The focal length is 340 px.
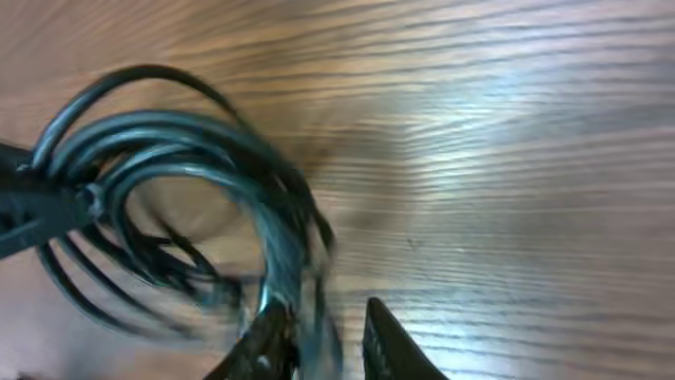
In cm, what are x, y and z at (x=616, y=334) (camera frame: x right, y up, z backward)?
(13.4, -6.9, -16.1)

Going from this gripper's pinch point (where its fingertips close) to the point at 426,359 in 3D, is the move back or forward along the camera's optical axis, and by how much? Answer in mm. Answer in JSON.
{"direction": "back", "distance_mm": 32}

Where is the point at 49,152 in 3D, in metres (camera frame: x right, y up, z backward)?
(-0.090, 0.011, -0.107)

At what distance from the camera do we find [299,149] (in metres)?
0.224

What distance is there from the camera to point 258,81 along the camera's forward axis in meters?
0.231

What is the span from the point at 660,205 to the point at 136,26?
358 millimetres

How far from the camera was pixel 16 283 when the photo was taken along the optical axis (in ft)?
1.462

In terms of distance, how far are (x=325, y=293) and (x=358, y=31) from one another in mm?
166

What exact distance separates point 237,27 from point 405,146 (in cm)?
14.2

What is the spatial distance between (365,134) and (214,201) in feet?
0.439

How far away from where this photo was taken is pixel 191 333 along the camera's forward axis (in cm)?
30.0

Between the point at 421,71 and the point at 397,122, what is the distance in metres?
0.030

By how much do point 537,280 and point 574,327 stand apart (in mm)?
28

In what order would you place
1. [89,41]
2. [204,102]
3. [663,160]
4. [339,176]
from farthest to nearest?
[89,41], [204,102], [339,176], [663,160]

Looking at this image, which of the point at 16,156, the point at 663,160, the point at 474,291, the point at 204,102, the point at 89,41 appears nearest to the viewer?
the point at 16,156

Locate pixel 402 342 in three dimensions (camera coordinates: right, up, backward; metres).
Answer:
(0.014, -0.031, -0.068)

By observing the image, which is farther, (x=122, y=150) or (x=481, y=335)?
(x=481, y=335)

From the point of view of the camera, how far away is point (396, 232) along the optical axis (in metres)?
0.202

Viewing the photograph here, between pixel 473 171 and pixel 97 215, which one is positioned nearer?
pixel 97 215

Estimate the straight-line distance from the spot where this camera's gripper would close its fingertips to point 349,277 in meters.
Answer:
0.128

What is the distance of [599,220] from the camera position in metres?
0.157

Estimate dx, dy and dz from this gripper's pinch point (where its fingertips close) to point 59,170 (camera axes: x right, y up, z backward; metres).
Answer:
(-0.088, 0.041, -0.013)

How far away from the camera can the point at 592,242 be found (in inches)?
6.29

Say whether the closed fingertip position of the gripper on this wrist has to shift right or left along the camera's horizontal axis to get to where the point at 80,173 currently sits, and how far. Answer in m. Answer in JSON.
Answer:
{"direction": "left", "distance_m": 0.083}

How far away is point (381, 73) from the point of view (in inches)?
7.60

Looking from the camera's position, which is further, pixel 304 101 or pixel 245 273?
pixel 245 273

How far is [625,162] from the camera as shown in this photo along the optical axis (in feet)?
0.492
